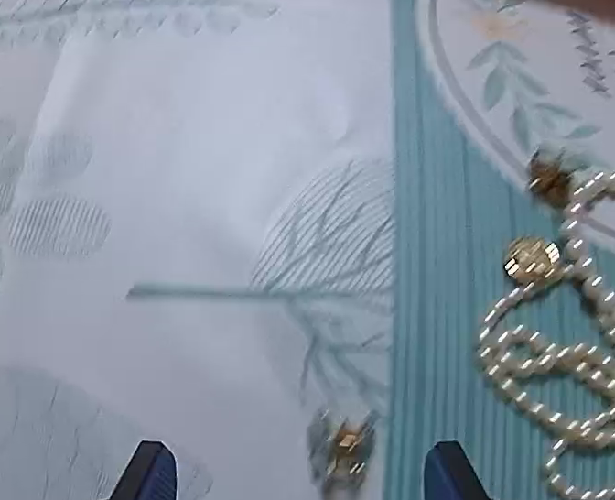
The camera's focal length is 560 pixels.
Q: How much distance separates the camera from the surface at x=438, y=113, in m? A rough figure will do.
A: 0.21
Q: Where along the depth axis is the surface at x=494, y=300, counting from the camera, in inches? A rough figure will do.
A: 7
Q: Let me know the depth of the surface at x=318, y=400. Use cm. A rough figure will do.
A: 17
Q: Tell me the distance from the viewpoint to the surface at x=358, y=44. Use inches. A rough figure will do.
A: 9
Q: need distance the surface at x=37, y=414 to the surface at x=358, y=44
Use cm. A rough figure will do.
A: 18
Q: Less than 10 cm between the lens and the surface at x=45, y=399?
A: no
